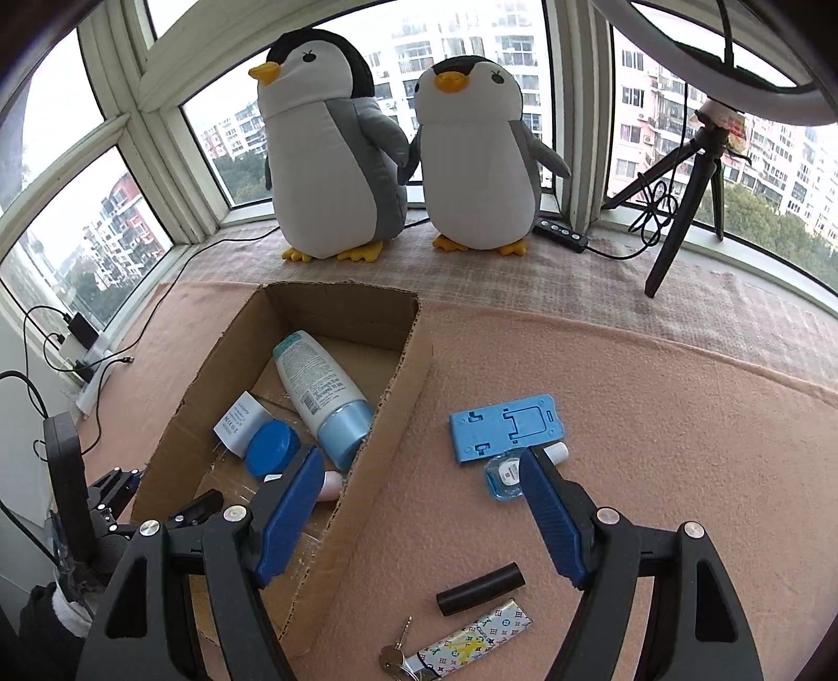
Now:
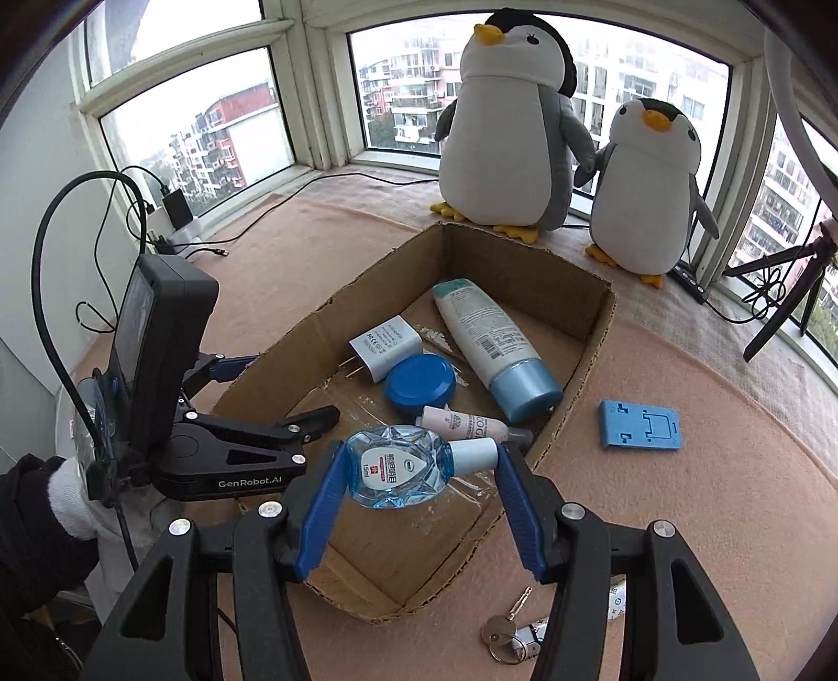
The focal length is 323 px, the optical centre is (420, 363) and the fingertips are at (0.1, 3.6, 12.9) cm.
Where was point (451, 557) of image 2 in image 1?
[324, 599]
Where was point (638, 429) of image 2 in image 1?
[498, 433]
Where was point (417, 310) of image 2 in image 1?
[267, 375]
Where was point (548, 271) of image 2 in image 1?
[357, 302]
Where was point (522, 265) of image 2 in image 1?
[336, 303]
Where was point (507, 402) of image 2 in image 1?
[332, 453]
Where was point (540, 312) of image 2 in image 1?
[377, 340]
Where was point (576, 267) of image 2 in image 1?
[380, 289]
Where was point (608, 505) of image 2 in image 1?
[476, 525]
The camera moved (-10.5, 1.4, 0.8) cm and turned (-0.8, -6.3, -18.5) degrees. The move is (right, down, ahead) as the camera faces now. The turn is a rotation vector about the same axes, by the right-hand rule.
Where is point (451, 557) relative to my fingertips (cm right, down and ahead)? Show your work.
In image 1: (324, 599)
Lens distortion: too large to triangulate
Estimated depth ≈ 15.3 cm
Right of the camera ≈ 1.7 cm
Down from the camera ≈ 10.6 cm
From the fingertips = (right, down, depth) − fingertips = (1.7, 10.6, 15.3) − (0.1, 3.6, 12.9) = (1.6, 7.0, 2.4) cm
Would closing now pinch that exact spot? no
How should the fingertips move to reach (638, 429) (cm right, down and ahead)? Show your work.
In image 1: (498, 433)
Lens distortion: too large to triangulate
Estimated depth ≈ 19.7 cm
Right of the camera ≈ 16.2 cm
Down from the camera ≈ 4.9 cm
From the fingertips = (right, down, depth) − fingertips = (16.2, 4.9, 19.7) − (0.1, 3.6, 12.9) = (16.1, 1.3, 6.8) cm
Would closing now pinch that exact spot? no
